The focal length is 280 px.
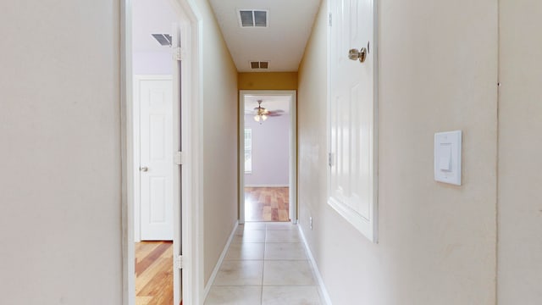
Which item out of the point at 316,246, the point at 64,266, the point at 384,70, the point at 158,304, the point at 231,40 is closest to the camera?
the point at 64,266

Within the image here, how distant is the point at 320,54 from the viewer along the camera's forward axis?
2.44 m

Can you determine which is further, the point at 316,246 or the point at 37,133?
the point at 316,246

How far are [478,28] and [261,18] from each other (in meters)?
2.41

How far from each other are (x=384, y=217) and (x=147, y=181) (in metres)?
3.30

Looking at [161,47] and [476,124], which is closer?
[476,124]

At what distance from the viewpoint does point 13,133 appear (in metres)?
0.56

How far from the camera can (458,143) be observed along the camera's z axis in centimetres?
65

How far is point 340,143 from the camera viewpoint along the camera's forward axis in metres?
1.69

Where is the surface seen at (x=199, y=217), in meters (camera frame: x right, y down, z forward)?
(-0.53, 0.48, 2.06)

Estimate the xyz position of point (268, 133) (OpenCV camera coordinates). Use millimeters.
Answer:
(-100, -643, 9352)

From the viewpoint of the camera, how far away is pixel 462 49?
64 cm

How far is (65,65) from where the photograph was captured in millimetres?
692

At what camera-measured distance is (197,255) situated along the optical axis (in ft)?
6.67

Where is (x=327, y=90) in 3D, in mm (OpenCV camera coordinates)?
(417, -461, 2053)

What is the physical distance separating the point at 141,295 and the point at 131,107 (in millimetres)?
1951

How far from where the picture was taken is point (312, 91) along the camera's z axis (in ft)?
9.47

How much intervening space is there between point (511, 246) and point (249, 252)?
2.93 meters

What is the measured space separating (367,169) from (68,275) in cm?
109

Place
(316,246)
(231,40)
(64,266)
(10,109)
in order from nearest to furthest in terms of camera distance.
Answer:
(10,109) < (64,266) < (316,246) < (231,40)

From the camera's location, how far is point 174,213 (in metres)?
2.05

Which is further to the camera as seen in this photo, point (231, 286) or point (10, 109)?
point (231, 286)

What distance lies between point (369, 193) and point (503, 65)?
29.1 inches
